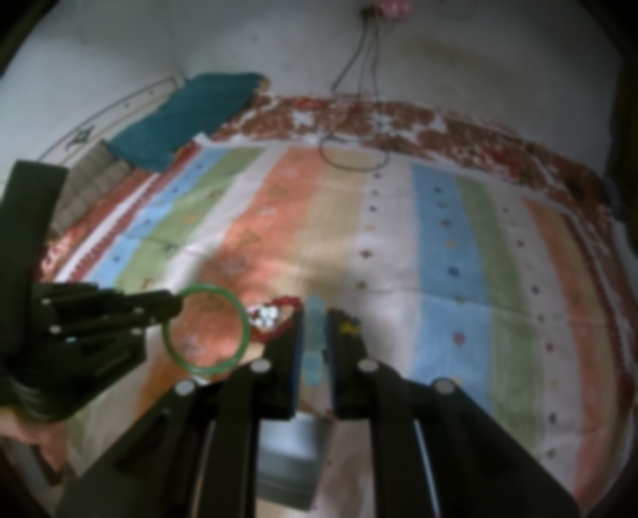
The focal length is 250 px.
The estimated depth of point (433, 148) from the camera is 609 mm.
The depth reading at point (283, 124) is 701 mm.
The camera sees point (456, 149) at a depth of 613 mm.
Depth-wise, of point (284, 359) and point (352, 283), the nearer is point (284, 359).
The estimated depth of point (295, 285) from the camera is 333 mm.
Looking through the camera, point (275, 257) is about 365 mm away.
